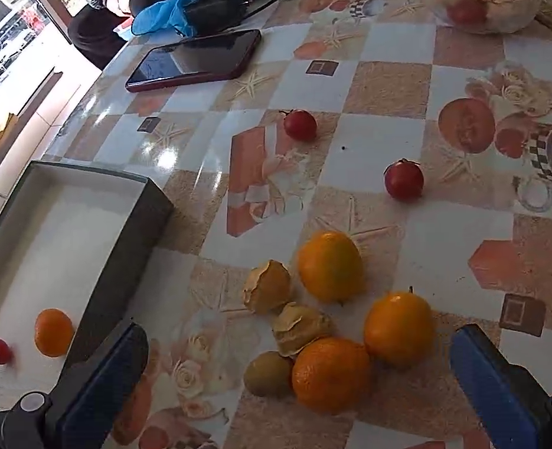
Between the point at 430,354 and the point at 283,37, the one closer to the camera is the point at 430,354.
Between the point at 420,2 and the point at 197,356, the one closer to the camera is the point at 197,356.
Between the point at 201,230 and the point at 508,155, the one closer to the camera is the point at 508,155.
The range from the camera to the point at 279,120 is 0.272 metres.
